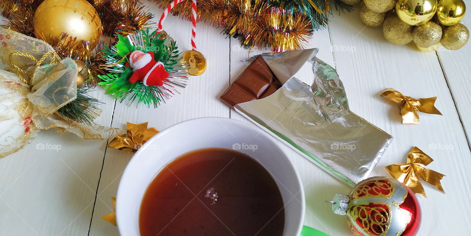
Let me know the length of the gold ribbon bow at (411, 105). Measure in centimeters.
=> around 6.5 cm
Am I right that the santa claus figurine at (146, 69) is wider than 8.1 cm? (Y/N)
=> N
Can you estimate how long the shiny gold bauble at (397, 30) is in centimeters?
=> I'd put the shiny gold bauble at (397, 30) at 3.6 cm.
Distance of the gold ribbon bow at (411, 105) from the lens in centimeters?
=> 48.3 cm from the camera.
